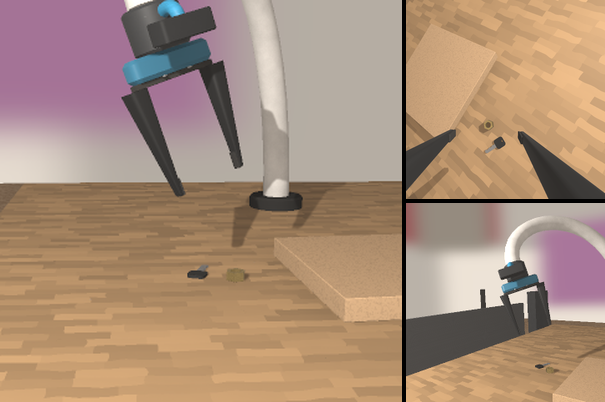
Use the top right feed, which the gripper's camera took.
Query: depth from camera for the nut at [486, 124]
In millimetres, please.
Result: ~259 millimetres
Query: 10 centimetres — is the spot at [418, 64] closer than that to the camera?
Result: No
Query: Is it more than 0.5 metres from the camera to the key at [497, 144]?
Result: No
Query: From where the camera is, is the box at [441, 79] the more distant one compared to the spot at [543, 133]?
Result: Yes
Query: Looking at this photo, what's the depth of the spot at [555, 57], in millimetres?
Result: ~264 millimetres
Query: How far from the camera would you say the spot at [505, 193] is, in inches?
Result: ~9.2 inches
